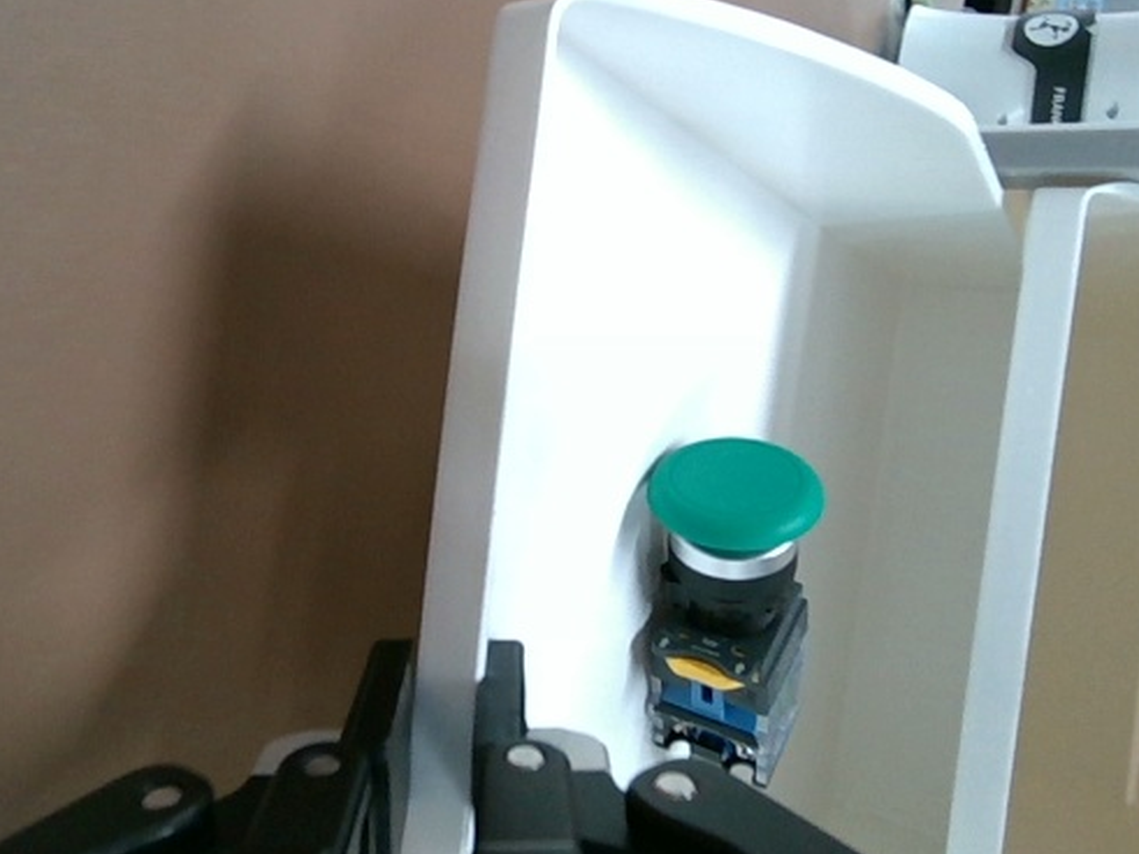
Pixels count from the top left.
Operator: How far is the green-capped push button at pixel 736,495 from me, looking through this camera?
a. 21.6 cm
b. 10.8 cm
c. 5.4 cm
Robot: a.
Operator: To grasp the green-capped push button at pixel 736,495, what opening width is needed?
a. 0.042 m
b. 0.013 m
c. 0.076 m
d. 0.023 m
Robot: a.
